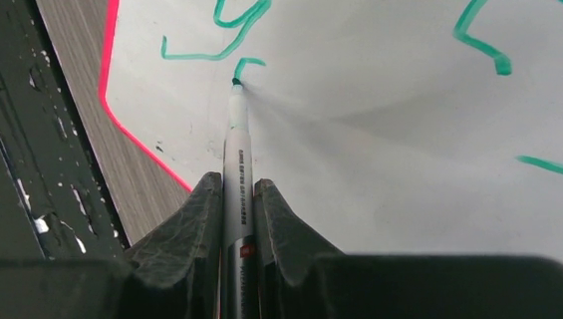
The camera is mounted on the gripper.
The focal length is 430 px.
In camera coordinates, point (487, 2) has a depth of 10.8 centimetres.
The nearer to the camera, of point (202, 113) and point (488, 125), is point (488, 125).
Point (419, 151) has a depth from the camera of 15.4 centimetres.
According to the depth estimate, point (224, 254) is 11.7 centimetres from the camera.
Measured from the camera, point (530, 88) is 11.7 centimetres away.
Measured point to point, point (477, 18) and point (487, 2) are 0.5 centimetres apart.
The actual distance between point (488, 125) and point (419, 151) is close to 2.7 centimetres.
